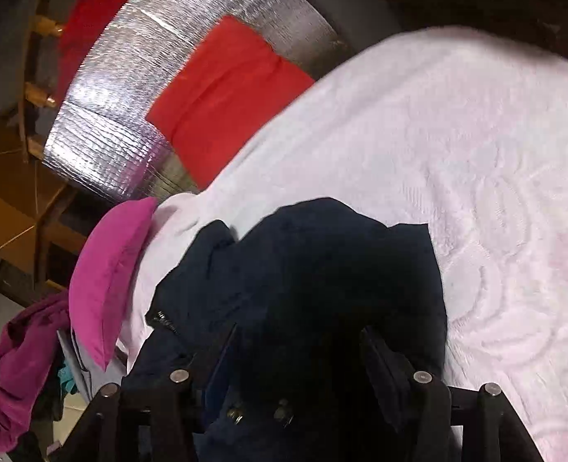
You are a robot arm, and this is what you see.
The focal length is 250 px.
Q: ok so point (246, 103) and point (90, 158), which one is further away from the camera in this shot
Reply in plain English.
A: In this photo, of point (246, 103) and point (90, 158), the more distant one is point (90, 158).
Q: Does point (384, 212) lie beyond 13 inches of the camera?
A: No
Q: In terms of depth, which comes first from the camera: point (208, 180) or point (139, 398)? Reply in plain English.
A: From the camera's viewpoint, the closer of point (208, 180) and point (139, 398) is point (139, 398).
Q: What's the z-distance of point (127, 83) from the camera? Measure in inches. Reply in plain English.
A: The z-distance from the camera to point (127, 83) is 22.9 inches.
